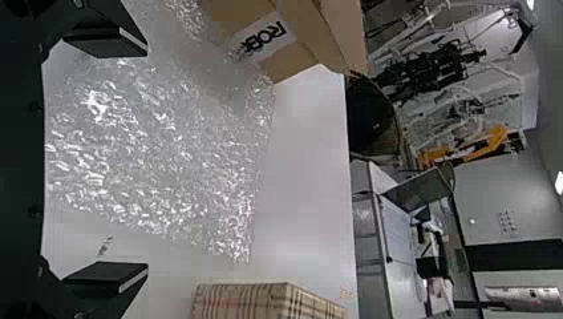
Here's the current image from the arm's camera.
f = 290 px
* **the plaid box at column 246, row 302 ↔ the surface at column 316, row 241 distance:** 25.6 cm
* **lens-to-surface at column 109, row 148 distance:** 23.2 cm
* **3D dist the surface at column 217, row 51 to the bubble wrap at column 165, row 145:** 16.3 cm
